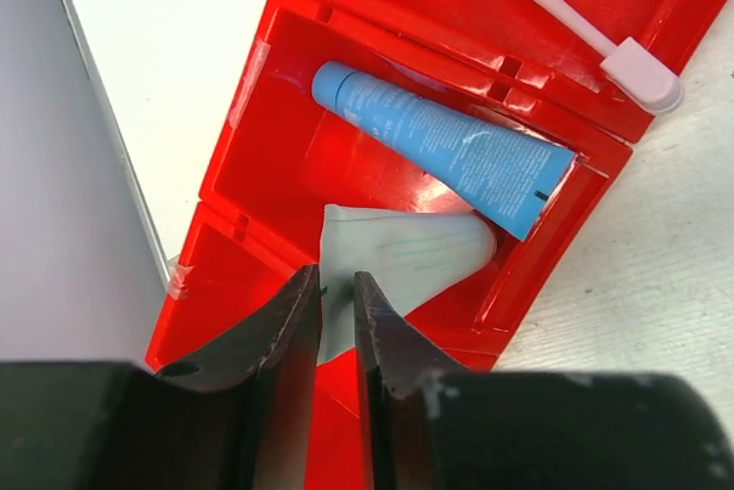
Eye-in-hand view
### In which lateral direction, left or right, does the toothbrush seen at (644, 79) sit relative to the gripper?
right

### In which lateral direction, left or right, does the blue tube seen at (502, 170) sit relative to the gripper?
right

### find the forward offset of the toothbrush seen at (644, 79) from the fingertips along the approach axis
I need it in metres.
about 0.069 metres

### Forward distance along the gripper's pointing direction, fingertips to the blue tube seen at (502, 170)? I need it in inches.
about 3.2 inches

